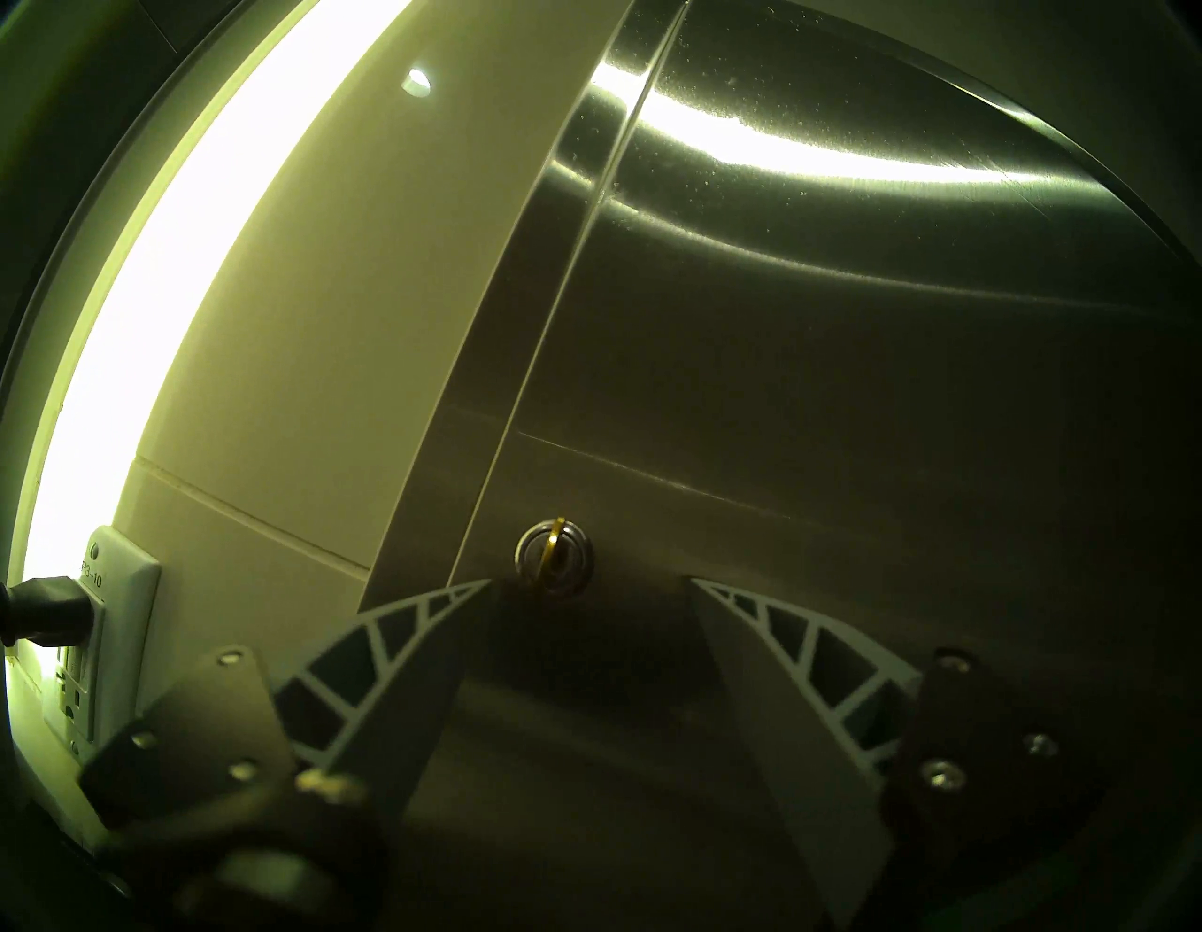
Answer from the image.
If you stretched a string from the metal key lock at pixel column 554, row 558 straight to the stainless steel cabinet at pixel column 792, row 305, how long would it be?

About 110 millimeters apart.

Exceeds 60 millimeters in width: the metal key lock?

no

